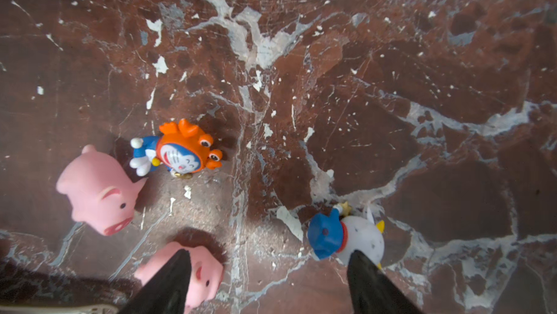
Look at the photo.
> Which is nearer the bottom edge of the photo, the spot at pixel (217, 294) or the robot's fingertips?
The spot at pixel (217, 294) is closer to the bottom edge than the robot's fingertips.
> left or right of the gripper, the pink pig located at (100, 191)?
Left, as far as I can tell.
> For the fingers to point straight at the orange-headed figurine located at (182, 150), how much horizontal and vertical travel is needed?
Adjust 0.044 m left and 0.032 m up.
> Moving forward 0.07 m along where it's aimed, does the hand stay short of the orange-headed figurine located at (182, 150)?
No
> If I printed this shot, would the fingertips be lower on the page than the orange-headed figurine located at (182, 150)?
Yes.
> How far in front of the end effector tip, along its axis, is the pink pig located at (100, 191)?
Looks like 0.031 m.
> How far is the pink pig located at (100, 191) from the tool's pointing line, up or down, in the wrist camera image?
Just 0.012 m up.
